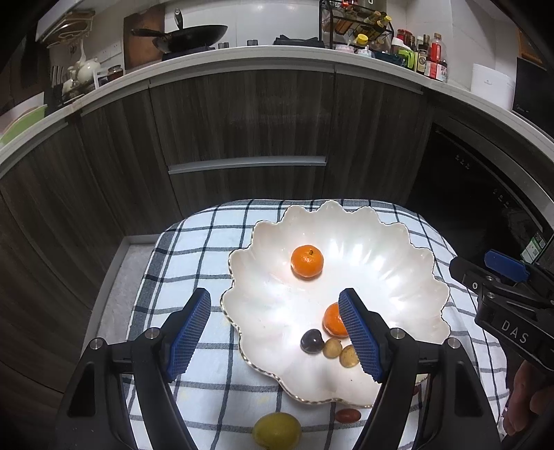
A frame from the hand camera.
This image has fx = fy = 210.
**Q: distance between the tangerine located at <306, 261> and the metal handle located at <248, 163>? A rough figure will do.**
The vector from the tangerine located at <306, 261> to the metal handle located at <248, 163> has a length of 0.53m.

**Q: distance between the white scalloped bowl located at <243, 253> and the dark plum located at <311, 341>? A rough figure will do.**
The vector from the white scalloped bowl located at <243, 253> to the dark plum located at <311, 341> has a length of 0.13m.

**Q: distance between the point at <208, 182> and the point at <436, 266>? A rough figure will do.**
The vector from the point at <208, 182> to the point at <436, 266> has a length of 0.75m.

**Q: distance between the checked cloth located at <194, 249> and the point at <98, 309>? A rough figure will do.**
The vector from the checked cloth located at <194, 249> to the point at <98, 309> has a length of 0.76m.

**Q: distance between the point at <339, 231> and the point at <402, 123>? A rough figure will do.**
The vector from the point at <339, 231> to the point at <402, 123> has a length of 0.61m.

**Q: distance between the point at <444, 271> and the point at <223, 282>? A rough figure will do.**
The vector from the point at <444, 271> to the point at <223, 282> has a length of 0.38m.

